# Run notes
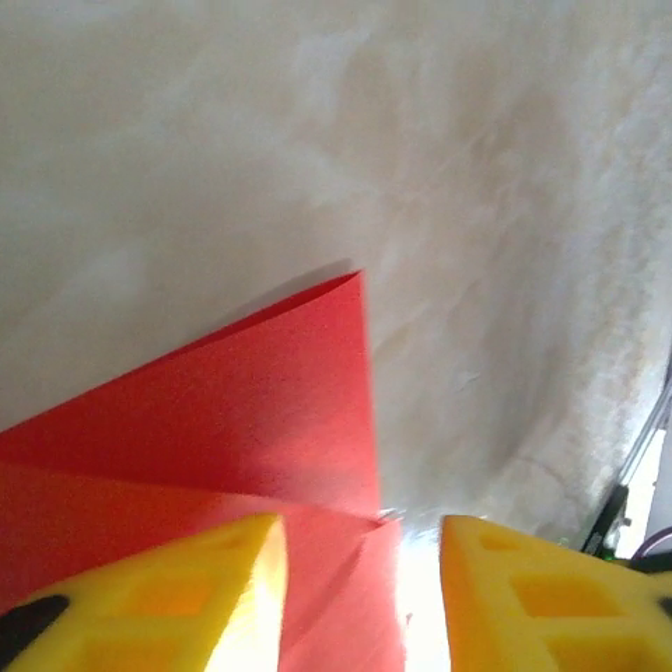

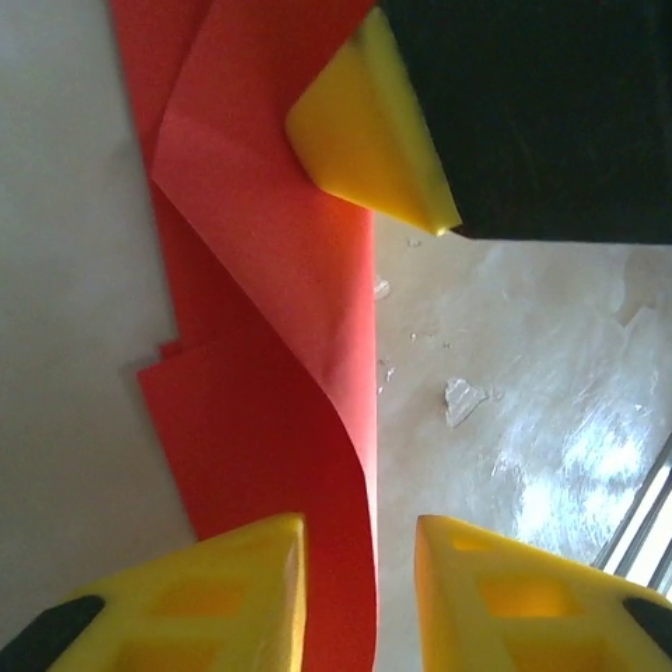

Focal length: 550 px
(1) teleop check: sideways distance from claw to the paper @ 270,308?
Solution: left 0.018 metres
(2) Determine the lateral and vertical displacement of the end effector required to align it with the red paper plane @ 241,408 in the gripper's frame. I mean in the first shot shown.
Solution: left 0.021 metres, up 0.019 metres
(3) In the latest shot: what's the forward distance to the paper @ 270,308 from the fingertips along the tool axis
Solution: 0.030 metres
